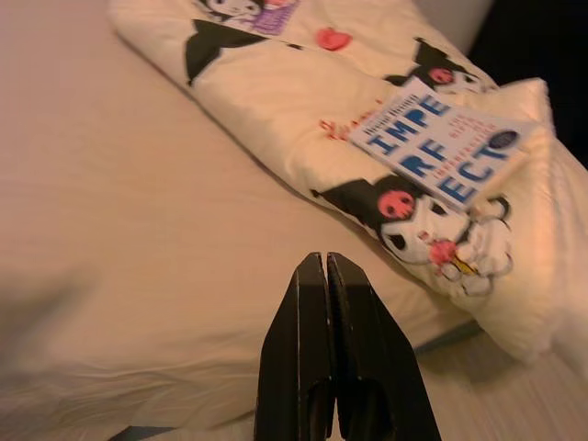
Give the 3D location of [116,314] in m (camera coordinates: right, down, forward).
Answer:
(-0.180, 0.098, 0.377)

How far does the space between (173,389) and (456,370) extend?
639mm

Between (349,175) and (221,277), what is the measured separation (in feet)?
0.62

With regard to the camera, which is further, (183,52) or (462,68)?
(462,68)

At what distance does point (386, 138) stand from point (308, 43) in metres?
0.31

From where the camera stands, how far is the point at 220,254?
17.24 inches

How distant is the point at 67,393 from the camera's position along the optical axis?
13.33 inches

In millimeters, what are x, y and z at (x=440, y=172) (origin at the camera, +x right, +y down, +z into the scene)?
(168, -52, 439)

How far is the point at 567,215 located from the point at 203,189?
1.402ft

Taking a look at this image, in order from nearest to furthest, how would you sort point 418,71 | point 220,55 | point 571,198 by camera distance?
point 571,198 → point 220,55 → point 418,71

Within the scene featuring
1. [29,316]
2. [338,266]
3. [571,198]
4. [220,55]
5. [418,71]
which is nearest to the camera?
[338,266]

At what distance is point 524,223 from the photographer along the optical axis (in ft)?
1.26

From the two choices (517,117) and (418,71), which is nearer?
(517,117)

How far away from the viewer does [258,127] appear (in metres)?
0.50

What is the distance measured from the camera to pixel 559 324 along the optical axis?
380mm

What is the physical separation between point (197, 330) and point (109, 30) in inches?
23.55

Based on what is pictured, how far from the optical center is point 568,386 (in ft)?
2.62

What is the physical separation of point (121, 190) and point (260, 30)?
0.42m

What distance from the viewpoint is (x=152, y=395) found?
37.1 centimetres

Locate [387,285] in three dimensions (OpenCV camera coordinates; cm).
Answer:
(10.7, 8.0, 44.4)

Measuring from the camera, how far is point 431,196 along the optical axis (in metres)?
0.43

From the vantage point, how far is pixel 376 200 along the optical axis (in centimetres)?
42.6
